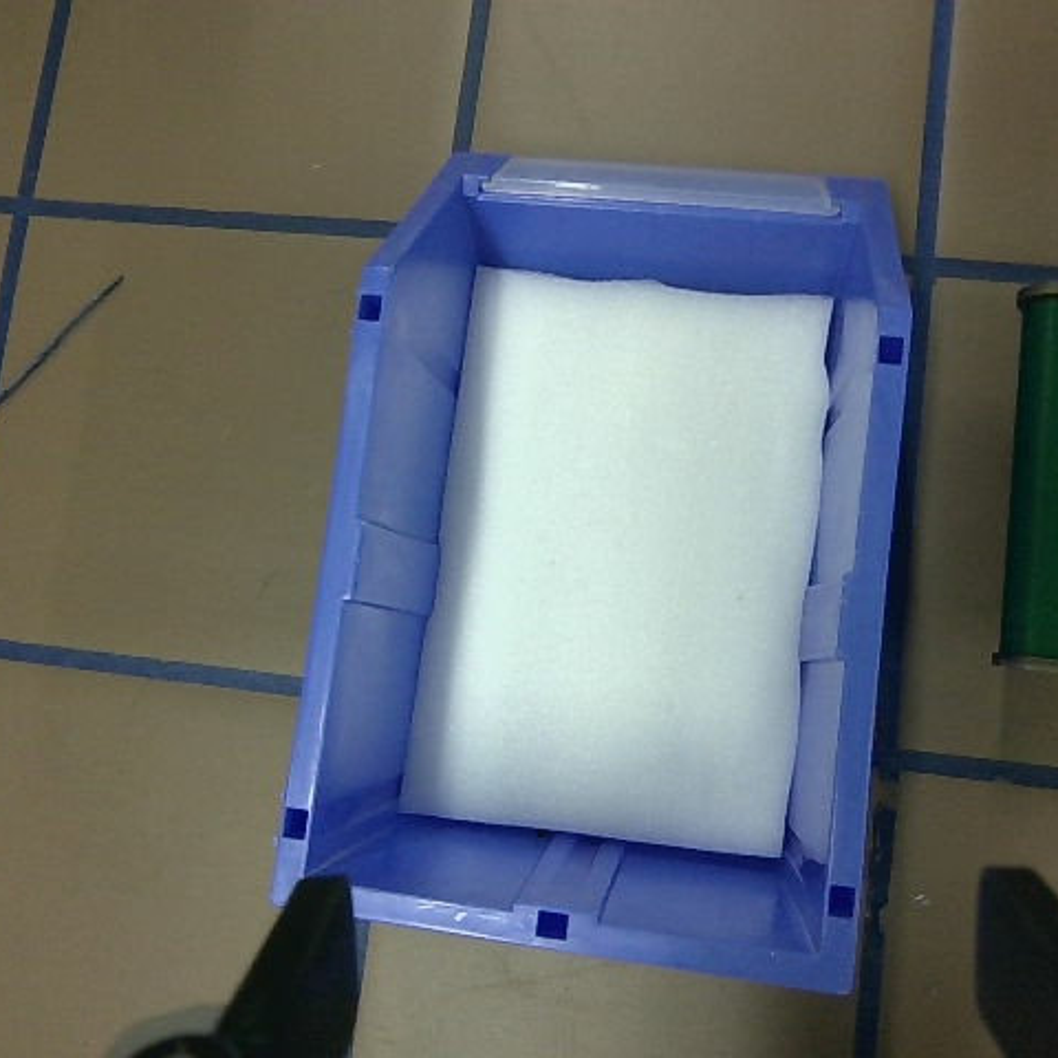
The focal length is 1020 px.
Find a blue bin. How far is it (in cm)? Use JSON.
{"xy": [732, 232], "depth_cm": 45.8}
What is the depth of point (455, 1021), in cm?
48.3
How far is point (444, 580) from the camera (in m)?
0.475
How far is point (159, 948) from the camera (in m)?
0.503
